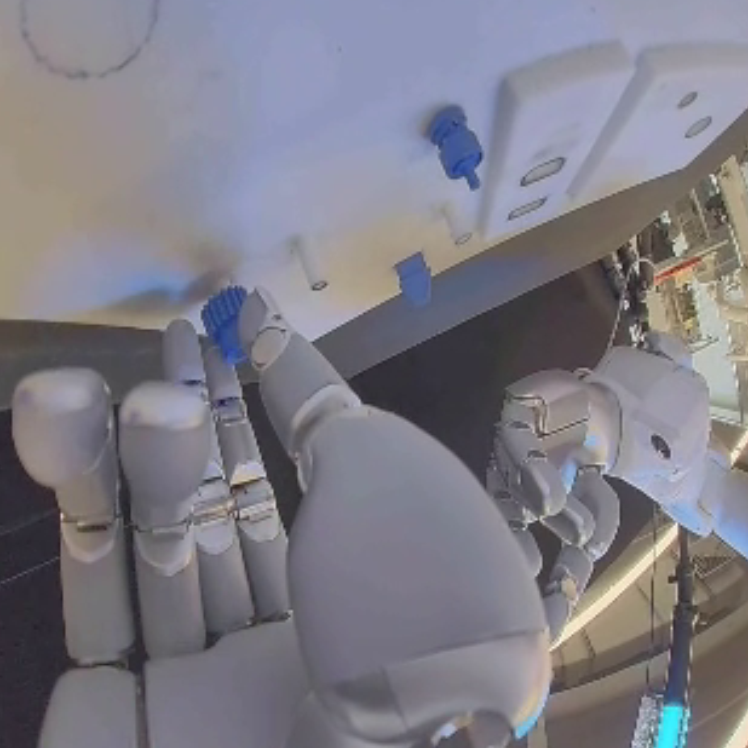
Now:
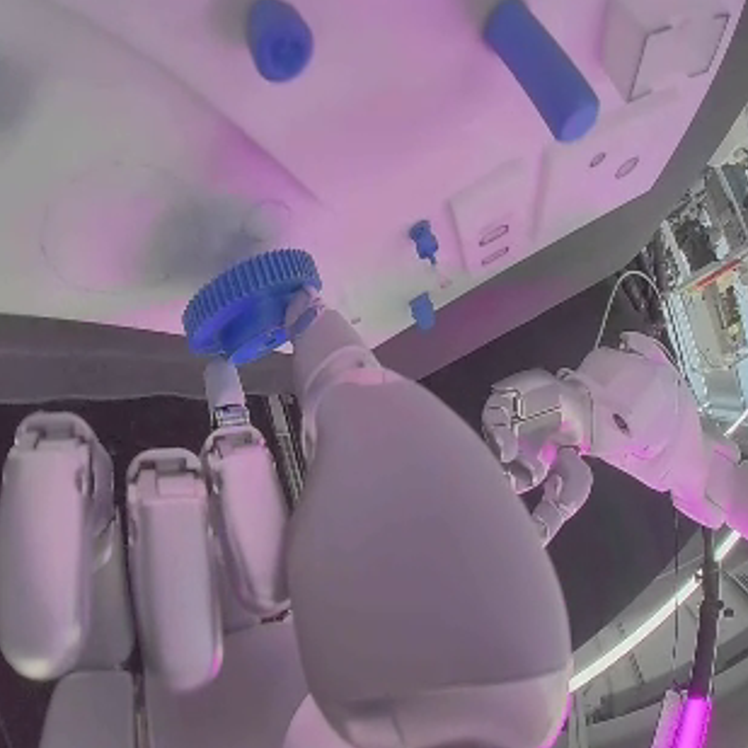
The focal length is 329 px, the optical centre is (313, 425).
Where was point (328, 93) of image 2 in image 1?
out of view
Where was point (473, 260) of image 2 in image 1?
[502, 207]
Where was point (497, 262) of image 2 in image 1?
[524, 218]
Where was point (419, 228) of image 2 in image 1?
[448, 121]
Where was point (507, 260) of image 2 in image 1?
[534, 218]
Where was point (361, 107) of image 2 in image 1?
out of view
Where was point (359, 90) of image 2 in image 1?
out of view
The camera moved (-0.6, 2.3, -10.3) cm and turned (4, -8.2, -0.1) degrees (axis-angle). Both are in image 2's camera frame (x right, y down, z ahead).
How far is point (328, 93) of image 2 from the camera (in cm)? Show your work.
In image 1: out of view, so can't triangulate
Estimated depth ≈ 8.5 cm
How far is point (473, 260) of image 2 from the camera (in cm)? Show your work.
In image 1: (502, 207)
Lens distortion: too large to triangulate
Estimated depth ≈ 24.9 cm
